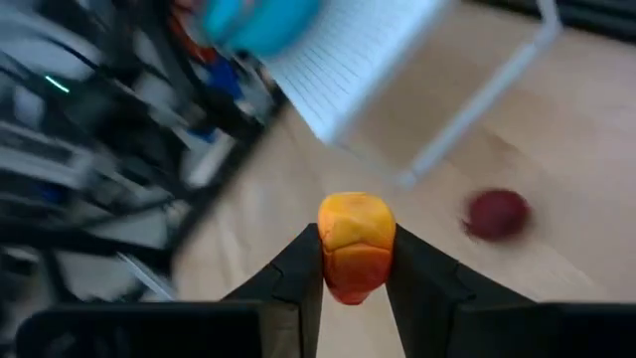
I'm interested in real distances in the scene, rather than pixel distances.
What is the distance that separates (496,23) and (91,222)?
0.72 meters

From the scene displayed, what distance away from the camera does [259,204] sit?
0.56 meters

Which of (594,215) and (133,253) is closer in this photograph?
(594,215)

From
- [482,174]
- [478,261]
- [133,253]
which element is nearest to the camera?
[478,261]

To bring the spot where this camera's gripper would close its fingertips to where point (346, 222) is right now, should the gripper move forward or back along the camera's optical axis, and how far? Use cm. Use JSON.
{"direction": "back", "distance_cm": 1.9}

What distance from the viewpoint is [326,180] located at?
0.46 metres

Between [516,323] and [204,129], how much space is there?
22.69 inches

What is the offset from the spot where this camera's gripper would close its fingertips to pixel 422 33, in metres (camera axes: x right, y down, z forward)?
(0.069, -0.132, 0.136)

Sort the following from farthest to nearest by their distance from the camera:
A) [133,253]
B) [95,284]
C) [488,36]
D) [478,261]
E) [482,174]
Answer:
[95,284], [133,253], [488,36], [482,174], [478,261]

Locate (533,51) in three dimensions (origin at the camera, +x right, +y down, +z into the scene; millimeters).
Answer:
(209, -127, 311)

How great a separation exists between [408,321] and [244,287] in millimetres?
42

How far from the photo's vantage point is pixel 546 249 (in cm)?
25.3

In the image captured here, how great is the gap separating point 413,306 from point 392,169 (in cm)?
32.2

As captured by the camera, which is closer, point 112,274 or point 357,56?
point 357,56

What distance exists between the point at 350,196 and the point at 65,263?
3.230ft

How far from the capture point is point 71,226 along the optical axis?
0.59 m

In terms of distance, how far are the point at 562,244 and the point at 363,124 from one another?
271mm

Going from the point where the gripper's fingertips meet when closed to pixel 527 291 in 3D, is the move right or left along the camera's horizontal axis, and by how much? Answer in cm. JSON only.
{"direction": "right", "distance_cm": 15.4}

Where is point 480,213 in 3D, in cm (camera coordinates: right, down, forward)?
(13.1, 2.6, 26.0)

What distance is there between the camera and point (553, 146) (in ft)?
0.90

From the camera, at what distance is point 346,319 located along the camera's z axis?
36.1 centimetres

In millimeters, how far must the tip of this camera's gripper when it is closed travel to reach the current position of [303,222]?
362

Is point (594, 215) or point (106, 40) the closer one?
point (594, 215)

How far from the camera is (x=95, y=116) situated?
35.7cm

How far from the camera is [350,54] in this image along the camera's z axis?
0.952ft

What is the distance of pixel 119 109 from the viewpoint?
1.208ft

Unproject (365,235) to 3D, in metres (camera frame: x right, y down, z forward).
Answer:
(0.013, 0.015, 0.089)
